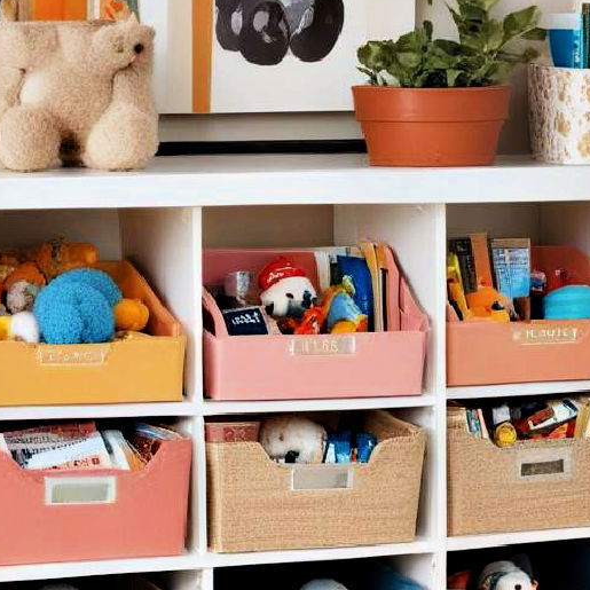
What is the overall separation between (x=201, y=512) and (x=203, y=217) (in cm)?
55

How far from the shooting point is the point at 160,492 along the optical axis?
2503 millimetres

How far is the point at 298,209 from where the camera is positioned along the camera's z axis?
9.66 feet

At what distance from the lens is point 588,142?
110 inches

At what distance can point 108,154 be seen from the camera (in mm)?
2589

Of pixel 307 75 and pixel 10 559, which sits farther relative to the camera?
pixel 307 75

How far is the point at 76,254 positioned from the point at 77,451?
0.34 meters

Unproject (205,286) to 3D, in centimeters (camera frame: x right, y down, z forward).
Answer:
(-14, -1, 280)

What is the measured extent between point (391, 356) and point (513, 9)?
71 centimetres

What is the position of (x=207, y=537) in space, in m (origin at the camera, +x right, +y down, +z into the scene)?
(-0.12, 0.34, 2.58)

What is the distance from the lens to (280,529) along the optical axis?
101 inches

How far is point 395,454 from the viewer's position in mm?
2601

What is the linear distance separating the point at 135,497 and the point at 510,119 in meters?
0.97

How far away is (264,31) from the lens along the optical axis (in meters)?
2.87

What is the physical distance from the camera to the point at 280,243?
2.93 meters

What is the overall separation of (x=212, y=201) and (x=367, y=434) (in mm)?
454

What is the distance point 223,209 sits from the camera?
2902mm

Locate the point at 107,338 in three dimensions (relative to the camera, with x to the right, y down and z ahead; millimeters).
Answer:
(-255, 59, 2506)

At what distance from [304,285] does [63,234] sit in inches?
15.8
